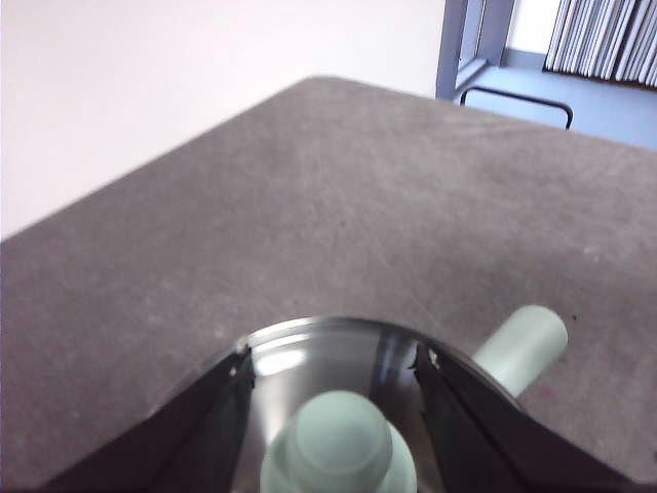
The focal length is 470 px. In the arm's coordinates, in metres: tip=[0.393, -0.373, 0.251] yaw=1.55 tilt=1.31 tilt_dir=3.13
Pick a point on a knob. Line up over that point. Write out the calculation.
Knob: at (339, 447)
Where the gripper would land: (345, 423)
Error right in the image ≈ -0.003 m
Error up in the image ≈ -0.008 m
Image right, in the arm's axes = (cos(yaw), sin(yaw)) = (cos(1.55), sin(1.55)) = (0.021, 1.000)
Image up, in the arm's axes = (-sin(yaw), cos(yaw)) = (-1.000, 0.021)
Move = error right · image right + error up · image up = -0.003 · (0.021, 1.000) + (-0.008) · (-1.000, 0.021) = (0.008, -0.003) m
Goal = tip + move = (0.393, -0.373) + (0.008, -0.003) = (0.401, -0.376) m
Distance to move = √(0.008² + (-0.003)²) = 0.009 m
Lined up to begin with (within 0.02 m)? 0.009 < 0.02, so yes
